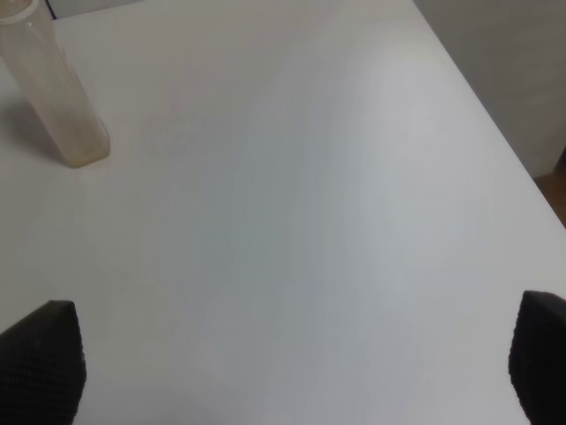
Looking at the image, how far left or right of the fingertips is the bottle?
Probably 0.188 m left.
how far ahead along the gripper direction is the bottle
0.320 m.
